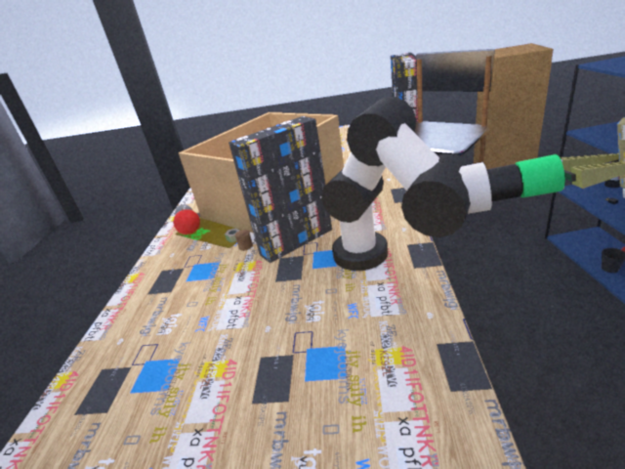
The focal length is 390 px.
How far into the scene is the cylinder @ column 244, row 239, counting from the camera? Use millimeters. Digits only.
1039

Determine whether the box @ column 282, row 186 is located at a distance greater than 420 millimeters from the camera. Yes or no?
yes

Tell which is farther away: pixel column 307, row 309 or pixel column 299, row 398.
pixel column 307, row 309

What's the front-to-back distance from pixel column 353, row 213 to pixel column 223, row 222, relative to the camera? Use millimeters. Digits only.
371

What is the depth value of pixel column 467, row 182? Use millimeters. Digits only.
611

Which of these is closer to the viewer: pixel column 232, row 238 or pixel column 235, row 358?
pixel column 235, row 358

